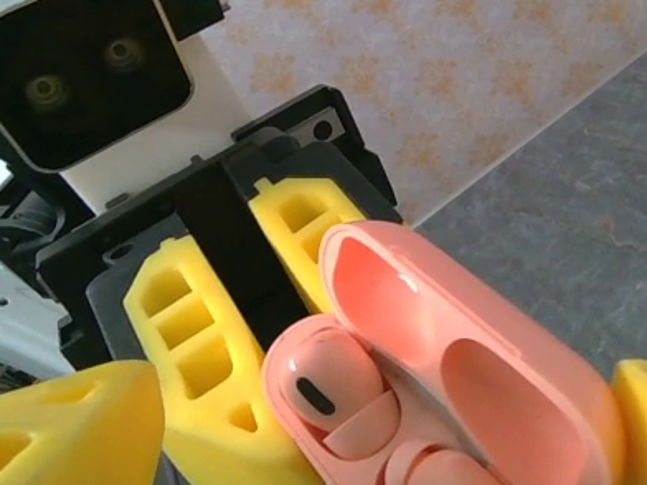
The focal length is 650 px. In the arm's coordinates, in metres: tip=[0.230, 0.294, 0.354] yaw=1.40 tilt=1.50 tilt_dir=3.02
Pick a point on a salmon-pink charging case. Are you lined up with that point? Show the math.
Salmon-pink charging case: at (482, 383)
Spot straight below the gripper: (427, 432)
Gap right in the picture ~ 0.012 m
Gap up in the picture ~ 0.001 m
Picture right, in the arm's axes = (cos(yaw), sin(yaw)) = (cos(1.40), sin(1.40)) = (0.170, 0.985)
Picture up, in the arm's axes = (-sin(yaw), cos(yaw)) = (-0.985, 0.170)
Move = gap right * picture right + gap up * picture up = 0.012 * (0.170, 0.985) + 0.001 * (-0.985, 0.170) = (0.001, 0.012) m
New position = tip + move = (0.230, 0.294) + (0.001, 0.012) = (0.231, 0.306) m
Distance to move = sqrt(0.001**2 + 0.012**2) = 0.012 m
Lined up (within 0.02 m)? 0.012 < 0.02, so yes
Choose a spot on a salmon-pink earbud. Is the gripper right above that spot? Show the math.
Salmon-pink earbud: at (332, 380)
Spot straight below the gripper: (427, 432)
Gap right in the picture ~ -0.009 m
Gap up in the picture ~ 0.006 m
Picture right, in the arm's axes = (cos(yaw), sin(yaw)) = (cos(1.40), sin(1.40)) = (0.170, 0.985)
Picture up, in the arm's axes = (-sin(yaw), cos(yaw)) = (-0.985, 0.170)
Move = gap right * picture right + gap up * picture up = -0.009 * (0.170, 0.985) + 0.006 * (-0.985, 0.170) = (-0.007, -0.008) m
New position = tip + move = (0.230, 0.294) + (-0.007, -0.008) = (0.223, 0.286) m
Distance to move = sqrt((-0.007)**2 + (-0.008)**2) = 0.011 m
Lined up (within 0.02 m)? 0.011 < 0.02, so yes
